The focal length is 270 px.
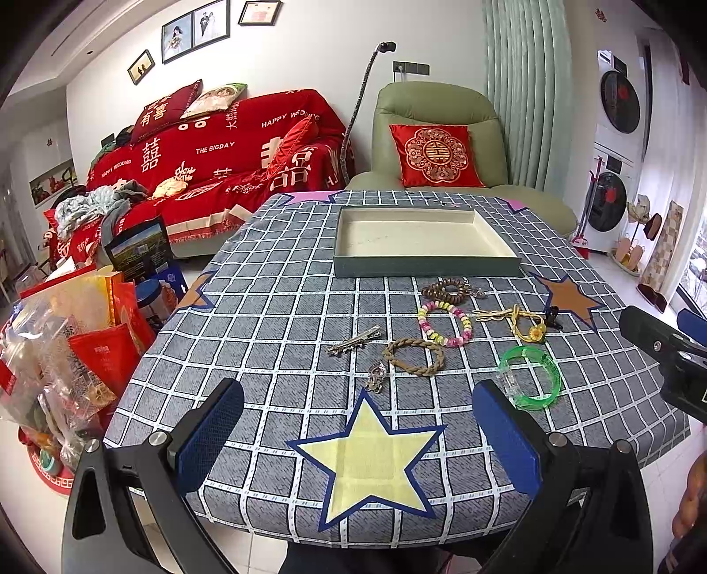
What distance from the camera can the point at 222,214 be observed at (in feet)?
3.677

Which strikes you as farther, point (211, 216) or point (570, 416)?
point (211, 216)

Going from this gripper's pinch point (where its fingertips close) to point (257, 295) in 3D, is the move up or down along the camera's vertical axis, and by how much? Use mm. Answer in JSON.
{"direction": "up", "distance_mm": 44}

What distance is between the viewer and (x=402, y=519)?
0.150 m

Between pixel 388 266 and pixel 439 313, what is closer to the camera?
pixel 439 313

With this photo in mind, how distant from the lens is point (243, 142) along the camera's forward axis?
56.69 inches

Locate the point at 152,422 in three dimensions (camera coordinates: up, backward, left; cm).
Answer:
(-12.3, -20.1, 20.9)

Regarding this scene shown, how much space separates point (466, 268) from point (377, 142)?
1.218m

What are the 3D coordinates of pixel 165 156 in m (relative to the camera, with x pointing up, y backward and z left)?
(1.076, -1.435, 1.411)

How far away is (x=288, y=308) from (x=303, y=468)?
0.204 m

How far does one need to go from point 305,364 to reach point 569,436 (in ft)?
0.929

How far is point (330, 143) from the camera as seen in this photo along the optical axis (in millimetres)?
1291

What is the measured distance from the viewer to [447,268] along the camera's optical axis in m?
0.372

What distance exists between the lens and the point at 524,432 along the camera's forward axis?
0.067m

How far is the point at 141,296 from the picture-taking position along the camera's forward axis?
460mm

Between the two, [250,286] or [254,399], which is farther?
[250,286]

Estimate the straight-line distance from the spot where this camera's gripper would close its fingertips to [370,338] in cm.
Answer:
16.4

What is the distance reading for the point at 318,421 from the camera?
221 millimetres

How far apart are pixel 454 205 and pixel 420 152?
0.672 metres

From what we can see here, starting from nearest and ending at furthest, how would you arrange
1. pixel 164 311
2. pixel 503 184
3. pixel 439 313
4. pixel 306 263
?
pixel 439 313 < pixel 306 263 < pixel 164 311 < pixel 503 184

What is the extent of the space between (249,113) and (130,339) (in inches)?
66.27

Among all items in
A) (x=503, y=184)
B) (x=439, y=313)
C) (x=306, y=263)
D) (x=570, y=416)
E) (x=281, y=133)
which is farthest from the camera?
(x=281, y=133)

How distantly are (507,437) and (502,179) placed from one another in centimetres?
158.2

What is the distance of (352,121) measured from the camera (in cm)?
91.6

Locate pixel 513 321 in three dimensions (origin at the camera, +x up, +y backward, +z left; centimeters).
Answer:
(-2.3, -29.5, -19.3)

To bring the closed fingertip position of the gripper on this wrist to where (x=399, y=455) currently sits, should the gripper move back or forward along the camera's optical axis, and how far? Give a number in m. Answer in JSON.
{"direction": "forward", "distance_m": 0.064}

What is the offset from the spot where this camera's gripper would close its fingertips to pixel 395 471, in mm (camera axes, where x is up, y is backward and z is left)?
(-98, -52, -31)
